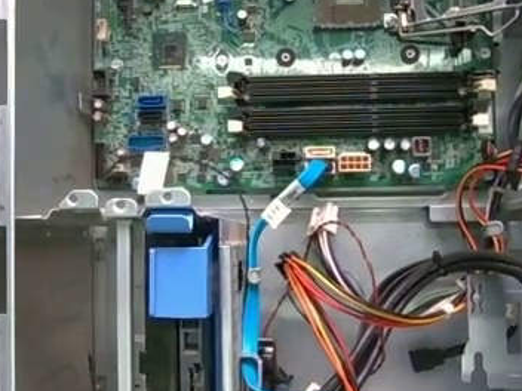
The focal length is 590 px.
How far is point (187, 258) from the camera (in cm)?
21.8
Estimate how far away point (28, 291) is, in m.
0.279
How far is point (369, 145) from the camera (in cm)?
34.4
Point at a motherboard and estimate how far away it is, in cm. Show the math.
Location: (301, 6)
Opposite edges: (97, 22), (507, 22)
Span in pixels = 507 - 97 = 410 px
Physical span: about 24.5 cm
Depth = focal length * physical span / span in pixels = 590 * 24.5 / 410 = 35.3 cm
